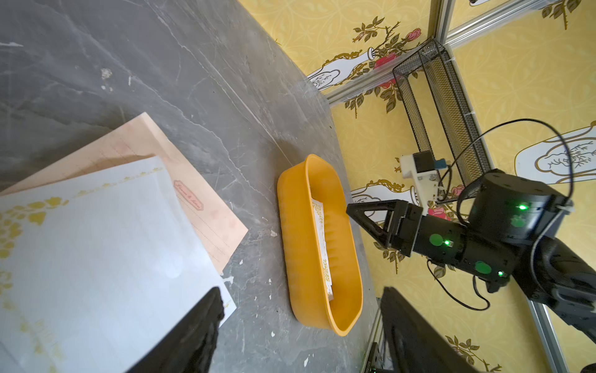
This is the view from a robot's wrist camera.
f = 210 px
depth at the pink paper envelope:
20.2cm
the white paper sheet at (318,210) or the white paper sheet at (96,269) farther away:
The white paper sheet at (318,210)
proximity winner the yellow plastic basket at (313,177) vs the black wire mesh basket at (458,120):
The yellow plastic basket
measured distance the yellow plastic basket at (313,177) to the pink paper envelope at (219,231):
22.0cm
